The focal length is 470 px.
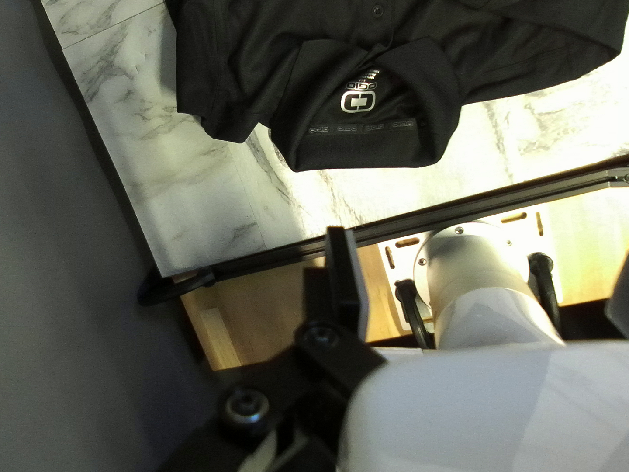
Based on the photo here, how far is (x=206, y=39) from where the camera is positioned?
0.501 m

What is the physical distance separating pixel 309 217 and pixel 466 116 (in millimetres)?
207

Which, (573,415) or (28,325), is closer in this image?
(573,415)

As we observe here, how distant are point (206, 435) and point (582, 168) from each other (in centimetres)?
53.1

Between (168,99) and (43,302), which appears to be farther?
(168,99)

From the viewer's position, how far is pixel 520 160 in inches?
20.47

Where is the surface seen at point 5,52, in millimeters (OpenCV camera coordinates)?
(-340, -202, 505)

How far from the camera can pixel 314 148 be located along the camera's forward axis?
0.532 meters

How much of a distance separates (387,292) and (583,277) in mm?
219

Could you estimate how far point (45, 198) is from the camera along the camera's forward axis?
0.509 metres

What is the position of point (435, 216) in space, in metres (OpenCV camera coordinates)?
(0.138, -0.022, 0.550)

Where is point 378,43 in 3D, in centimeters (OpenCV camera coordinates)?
(6.3, -19.1, 47.9)

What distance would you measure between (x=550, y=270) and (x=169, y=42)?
501mm

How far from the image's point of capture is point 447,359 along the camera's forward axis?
7.7 centimetres

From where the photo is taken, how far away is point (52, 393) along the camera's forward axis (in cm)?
45.9

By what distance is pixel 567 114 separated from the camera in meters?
0.499

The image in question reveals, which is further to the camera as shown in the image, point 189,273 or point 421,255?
point 189,273

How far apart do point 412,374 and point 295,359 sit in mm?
32

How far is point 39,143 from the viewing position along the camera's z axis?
20.52 inches

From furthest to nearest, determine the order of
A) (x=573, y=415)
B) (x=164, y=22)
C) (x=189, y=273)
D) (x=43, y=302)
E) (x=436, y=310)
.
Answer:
(x=189, y=273) > (x=164, y=22) > (x=43, y=302) > (x=436, y=310) > (x=573, y=415)

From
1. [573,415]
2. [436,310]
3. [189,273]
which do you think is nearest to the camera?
[573,415]

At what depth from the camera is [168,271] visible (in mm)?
632

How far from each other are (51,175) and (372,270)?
39.5cm
